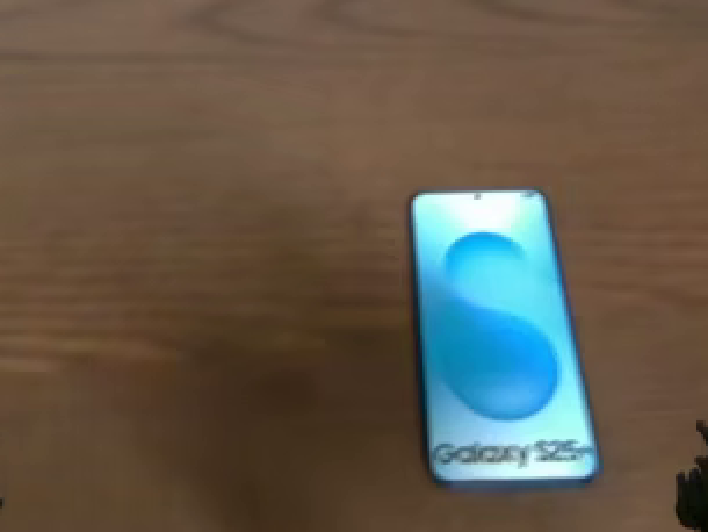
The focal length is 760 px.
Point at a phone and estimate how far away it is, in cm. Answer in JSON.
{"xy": [507, 417], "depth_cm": 33.9}
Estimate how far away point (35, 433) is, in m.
0.35
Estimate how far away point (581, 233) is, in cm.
40.7
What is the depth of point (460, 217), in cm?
40.4
